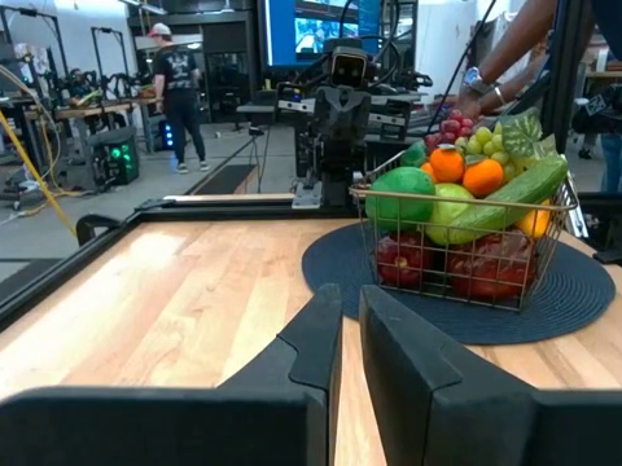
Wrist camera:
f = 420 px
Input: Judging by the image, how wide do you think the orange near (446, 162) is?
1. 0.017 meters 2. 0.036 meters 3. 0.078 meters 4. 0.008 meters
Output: 2. 0.036 meters
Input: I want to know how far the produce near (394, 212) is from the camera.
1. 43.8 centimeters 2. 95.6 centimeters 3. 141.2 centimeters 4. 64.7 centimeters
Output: 1. 43.8 centimeters
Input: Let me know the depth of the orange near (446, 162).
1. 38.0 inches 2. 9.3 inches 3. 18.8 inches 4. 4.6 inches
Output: 3. 18.8 inches
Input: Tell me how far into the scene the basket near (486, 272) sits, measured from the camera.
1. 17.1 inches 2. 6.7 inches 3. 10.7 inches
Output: 1. 17.1 inches
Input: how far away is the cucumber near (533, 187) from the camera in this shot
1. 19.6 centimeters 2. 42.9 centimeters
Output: 2. 42.9 centimeters
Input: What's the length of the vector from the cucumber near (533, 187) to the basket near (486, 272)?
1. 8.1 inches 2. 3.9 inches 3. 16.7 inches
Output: 2. 3.9 inches
